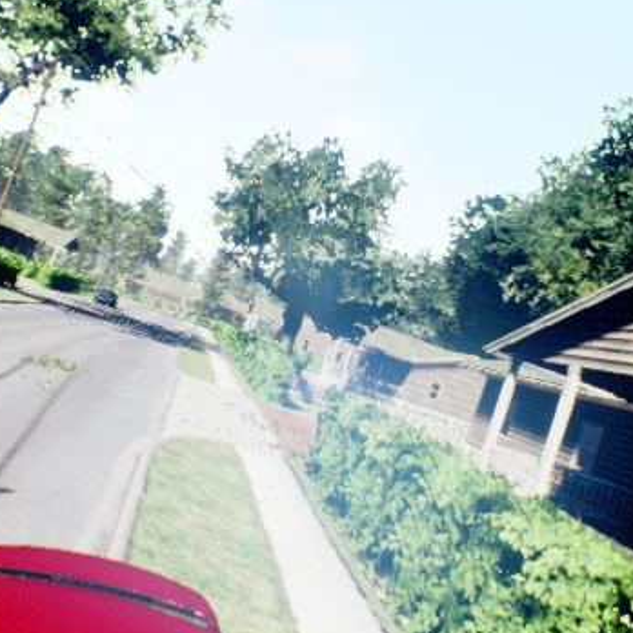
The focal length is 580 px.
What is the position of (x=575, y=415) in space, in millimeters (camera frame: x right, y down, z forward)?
(8970, 3457, 20001)

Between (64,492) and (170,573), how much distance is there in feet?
8.06

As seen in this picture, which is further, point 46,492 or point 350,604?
point 46,492

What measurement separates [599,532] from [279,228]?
18306 millimetres

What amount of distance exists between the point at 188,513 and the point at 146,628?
20.4 feet

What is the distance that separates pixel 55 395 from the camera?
13192 millimetres

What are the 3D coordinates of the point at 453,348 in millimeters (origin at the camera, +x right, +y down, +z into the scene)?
(17803, 4228, 75212)

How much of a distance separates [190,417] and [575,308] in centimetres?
1012

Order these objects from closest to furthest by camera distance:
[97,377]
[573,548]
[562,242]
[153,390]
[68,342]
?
[573,548] → [97,377] → [153,390] → [68,342] → [562,242]

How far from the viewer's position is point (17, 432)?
384 inches

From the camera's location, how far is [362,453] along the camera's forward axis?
10872 mm

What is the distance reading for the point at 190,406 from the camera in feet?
57.4

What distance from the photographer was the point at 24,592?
2.43m

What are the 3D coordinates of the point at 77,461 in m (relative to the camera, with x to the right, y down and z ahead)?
(-3.85, 2.34, 9.36)

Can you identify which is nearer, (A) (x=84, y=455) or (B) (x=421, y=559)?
(B) (x=421, y=559)

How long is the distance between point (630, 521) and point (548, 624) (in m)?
13.4

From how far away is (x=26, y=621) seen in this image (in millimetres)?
2202

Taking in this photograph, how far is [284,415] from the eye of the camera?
2304 cm

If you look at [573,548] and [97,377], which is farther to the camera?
[97,377]

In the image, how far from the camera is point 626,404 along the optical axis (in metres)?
18.0

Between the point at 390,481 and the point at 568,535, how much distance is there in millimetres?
4242

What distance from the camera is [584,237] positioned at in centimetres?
5783

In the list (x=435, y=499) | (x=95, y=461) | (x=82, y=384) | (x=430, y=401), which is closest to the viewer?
(x=435, y=499)
